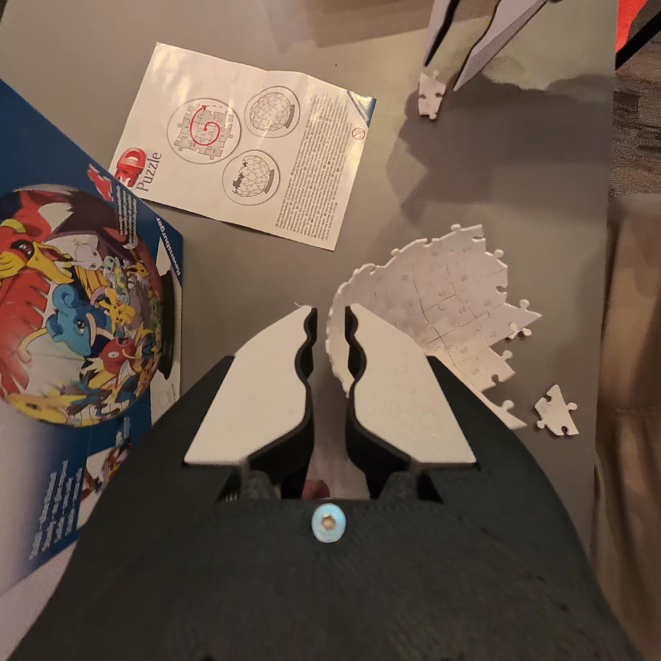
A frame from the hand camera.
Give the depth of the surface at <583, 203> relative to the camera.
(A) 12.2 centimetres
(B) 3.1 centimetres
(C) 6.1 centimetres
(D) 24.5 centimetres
D
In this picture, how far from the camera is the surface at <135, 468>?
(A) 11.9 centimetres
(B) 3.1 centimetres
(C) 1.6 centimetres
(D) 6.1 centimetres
D
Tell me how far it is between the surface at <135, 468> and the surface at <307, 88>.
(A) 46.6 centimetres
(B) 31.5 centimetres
B
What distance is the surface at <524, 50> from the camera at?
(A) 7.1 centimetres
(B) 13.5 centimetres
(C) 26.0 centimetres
C
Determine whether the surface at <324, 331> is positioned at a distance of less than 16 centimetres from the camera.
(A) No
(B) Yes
A
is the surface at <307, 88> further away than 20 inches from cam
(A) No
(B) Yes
A
